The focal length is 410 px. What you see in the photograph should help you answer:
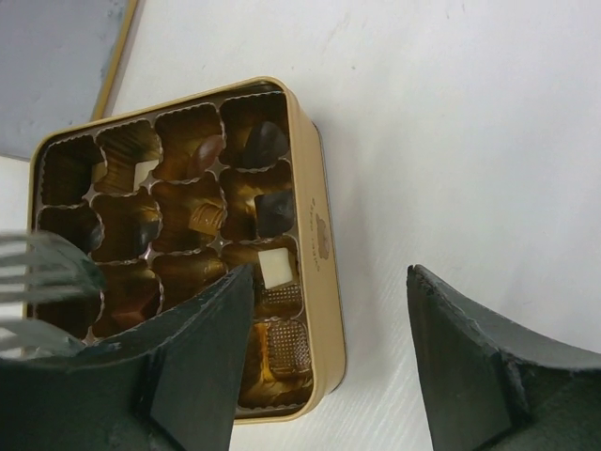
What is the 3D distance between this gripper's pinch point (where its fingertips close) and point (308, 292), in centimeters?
5.3

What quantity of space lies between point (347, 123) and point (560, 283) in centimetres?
15.9

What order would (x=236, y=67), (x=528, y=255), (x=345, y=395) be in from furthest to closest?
(x=236, y=67)
(x=345, y=395)
(x=528, y=255)

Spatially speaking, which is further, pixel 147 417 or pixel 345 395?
pixel 345 395

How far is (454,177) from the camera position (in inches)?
9.37

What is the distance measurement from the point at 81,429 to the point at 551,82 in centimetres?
27.3

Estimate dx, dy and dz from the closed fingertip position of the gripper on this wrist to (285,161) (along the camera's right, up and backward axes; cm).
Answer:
(-1.9, 5.2, -7.5)

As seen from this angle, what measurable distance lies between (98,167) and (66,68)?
0.12 m

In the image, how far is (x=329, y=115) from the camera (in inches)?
10.73

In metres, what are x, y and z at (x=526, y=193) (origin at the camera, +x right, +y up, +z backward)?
(0.130, 0.019, -0.223)

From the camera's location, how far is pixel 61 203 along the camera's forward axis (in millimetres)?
280

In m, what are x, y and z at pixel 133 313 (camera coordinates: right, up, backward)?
(-0.097, -0.051, -0.245)

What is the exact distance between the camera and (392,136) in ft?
0.84

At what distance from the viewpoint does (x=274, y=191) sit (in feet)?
0.81

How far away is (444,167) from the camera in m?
0.24

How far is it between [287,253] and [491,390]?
0.16 meters

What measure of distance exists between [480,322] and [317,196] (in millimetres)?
161

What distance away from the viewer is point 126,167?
0.28 m

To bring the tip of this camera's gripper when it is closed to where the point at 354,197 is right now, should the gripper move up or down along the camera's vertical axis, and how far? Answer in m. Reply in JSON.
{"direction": "up", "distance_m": 0.035}

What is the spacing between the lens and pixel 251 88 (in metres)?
0.23

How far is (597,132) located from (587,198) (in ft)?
0.13

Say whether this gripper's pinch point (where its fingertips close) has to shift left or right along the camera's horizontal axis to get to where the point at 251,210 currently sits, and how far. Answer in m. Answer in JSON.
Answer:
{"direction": "left", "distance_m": 0.040}

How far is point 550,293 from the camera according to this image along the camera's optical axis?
8.27 inches

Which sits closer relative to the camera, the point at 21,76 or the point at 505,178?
the point at 505,178

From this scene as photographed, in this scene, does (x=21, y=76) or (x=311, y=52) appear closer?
(x=311, y=52)

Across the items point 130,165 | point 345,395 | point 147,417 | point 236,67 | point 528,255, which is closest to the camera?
point 147,417

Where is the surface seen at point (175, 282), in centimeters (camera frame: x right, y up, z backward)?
(-7.1, -3.3, -23.9)
